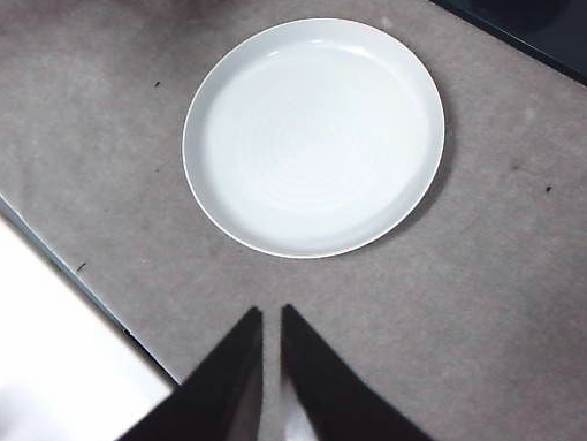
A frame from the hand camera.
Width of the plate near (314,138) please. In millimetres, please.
Just about 185 mm.
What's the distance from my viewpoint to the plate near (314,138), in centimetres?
Somewhere near 38.0 cm.
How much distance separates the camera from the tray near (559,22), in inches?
The camera is 14.5 in from the tray near (559,22).
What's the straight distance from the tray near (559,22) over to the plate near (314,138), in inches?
My estimate is 7.5 in.
